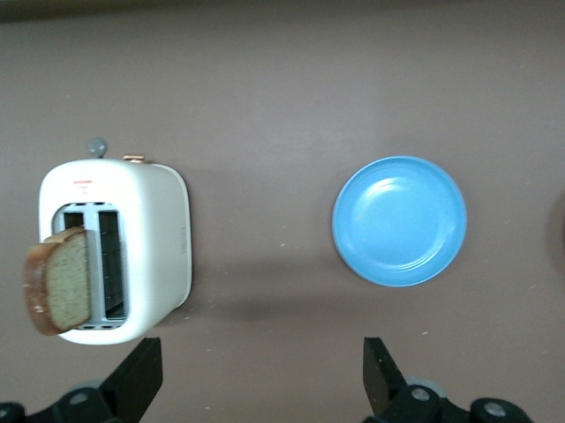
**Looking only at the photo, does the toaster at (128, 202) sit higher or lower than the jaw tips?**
Higher.

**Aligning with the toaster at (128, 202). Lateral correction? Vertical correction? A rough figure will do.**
Left 0.17 m; up 0.06 m.

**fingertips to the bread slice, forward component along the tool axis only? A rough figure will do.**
~0.18 m.

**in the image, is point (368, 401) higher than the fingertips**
No.

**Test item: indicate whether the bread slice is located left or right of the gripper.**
Left.

